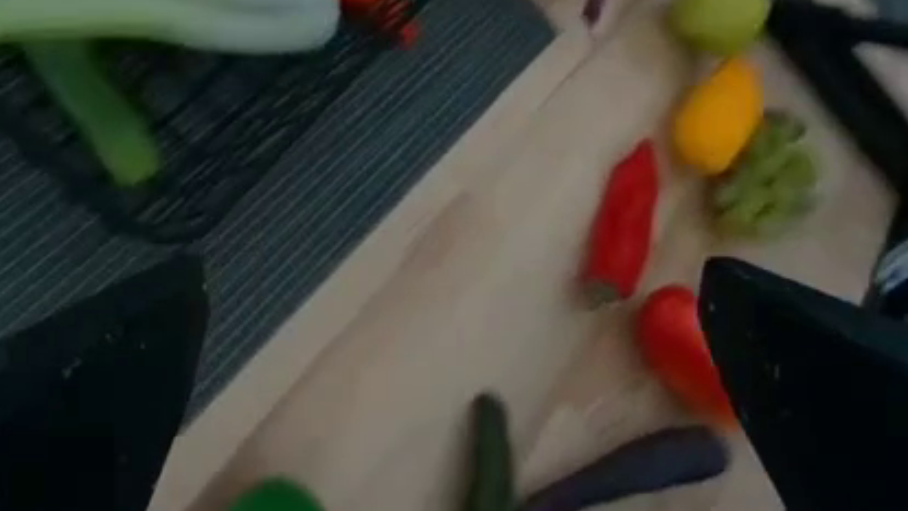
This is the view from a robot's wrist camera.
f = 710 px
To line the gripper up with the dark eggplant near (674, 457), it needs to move 16 cm to the right.
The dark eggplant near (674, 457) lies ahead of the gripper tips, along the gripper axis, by 26 cm.
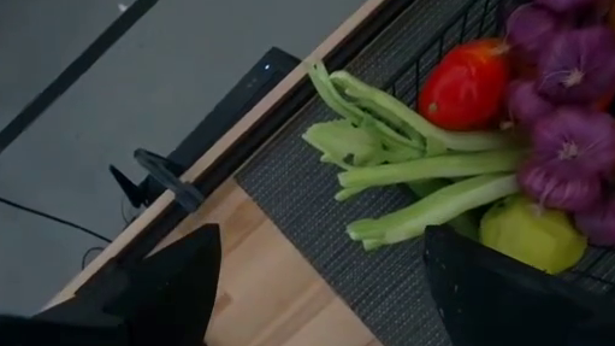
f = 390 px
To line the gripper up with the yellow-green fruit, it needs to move 17 cm to the right.
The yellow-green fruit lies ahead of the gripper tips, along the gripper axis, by 17 cm.
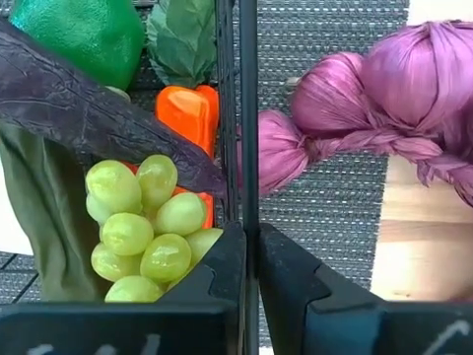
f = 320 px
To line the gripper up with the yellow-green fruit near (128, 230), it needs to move 5 cm to the left.
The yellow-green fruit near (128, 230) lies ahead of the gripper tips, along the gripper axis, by 1 cm.
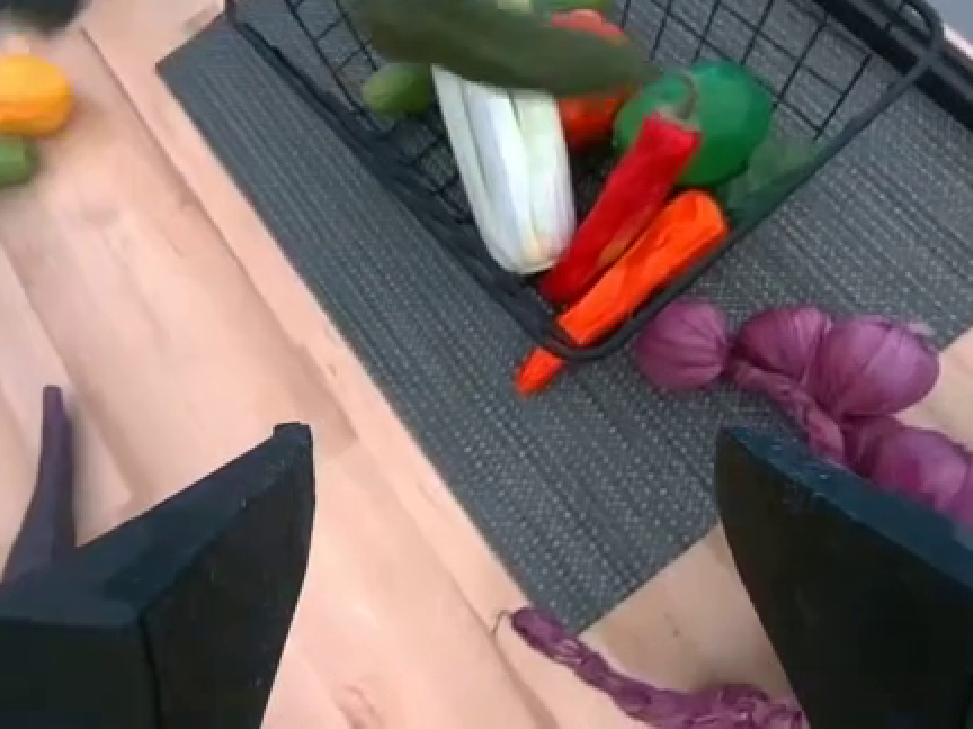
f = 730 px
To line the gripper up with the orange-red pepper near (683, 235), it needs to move 11 cm to the right.
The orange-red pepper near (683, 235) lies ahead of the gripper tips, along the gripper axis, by 29 cm.
